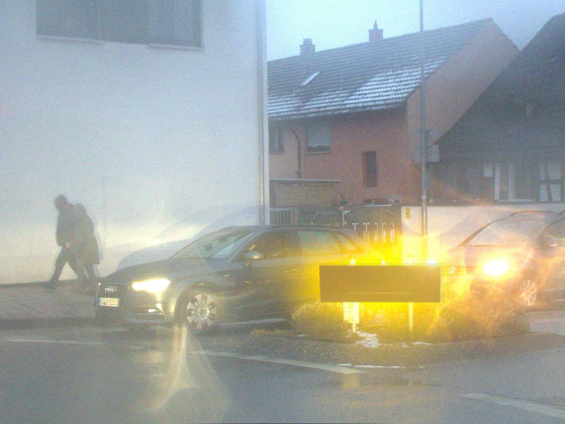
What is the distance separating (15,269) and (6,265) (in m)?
0.19

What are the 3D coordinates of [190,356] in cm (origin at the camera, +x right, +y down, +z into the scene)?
(-96, 149, 1262)

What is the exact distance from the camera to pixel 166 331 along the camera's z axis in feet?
49.7

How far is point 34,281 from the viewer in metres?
22.4

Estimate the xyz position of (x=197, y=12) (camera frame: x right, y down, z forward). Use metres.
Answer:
(-1.75, -4.08, 24.87)

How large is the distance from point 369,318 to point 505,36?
123ft

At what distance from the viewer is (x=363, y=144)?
50361 millimetres

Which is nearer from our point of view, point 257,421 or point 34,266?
point 257,421

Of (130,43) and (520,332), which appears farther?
(130,43)

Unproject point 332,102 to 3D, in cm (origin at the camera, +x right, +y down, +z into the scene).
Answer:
(221, -476, 5324)

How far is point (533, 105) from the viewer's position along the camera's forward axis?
4283cm

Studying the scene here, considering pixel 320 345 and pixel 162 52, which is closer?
pixel 320 345

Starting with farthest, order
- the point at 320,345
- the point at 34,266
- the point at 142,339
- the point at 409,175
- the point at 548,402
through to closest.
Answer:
the point at 409,175
the point at 34,266
the point at 142,339
the point at 320,345
the point at 548,402

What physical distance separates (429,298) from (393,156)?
3578 centimetres

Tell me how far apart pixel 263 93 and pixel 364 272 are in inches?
516

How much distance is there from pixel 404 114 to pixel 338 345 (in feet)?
118

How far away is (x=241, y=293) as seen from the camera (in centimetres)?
1306

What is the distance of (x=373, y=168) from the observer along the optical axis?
50.2 meters

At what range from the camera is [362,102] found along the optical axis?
166ft

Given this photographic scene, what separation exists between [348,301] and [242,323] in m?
1.19

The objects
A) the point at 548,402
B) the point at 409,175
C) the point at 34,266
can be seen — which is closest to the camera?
the point at 548,402

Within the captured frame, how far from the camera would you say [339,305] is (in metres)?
13.0

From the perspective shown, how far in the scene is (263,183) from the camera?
84.4 feet
